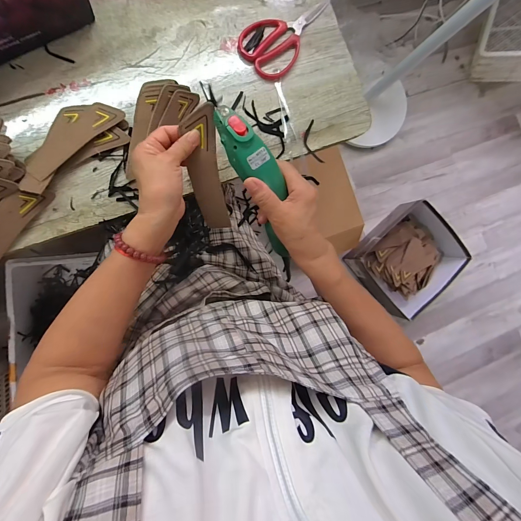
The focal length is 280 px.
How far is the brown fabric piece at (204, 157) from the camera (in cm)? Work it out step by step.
Edge pixels: (197, 107), (215, 229)
Physical span parallel to the image plane ≈ 15.3 cm
Span in pixels = √((215 − 197)² + (229 − 107)²) = 123 px
Distance from the camera = focal length × physical span ÷ span in pixels = 280 × 15.3 ÷ 123 = 34.8 cm
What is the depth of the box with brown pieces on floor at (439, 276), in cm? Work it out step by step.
Edge pixels: (371, 295), (447, 222)
Physical span parallel to the image plane ≈ 36.9 cm
Span in pixels = √((447 − 371)² + (295 − 222)²) = 105 px
Distance from the camera = focal length × physical span ÷ span in pixels = 280 × 36.9 ÷ 105 = 98.4 cm
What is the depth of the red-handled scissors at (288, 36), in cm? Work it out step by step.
Edge pixels: (322, 2), (277, 81)
Physical span parallel to the image plane ≈ 15.9 cm
Span in pixels = √((322 − 277)² + (81 − 2)²) = 91 px
Distance from the camera = focal length × physical span ÷ span in pixels = 280 × 15.9 ÷ 91 = 48.9 cm
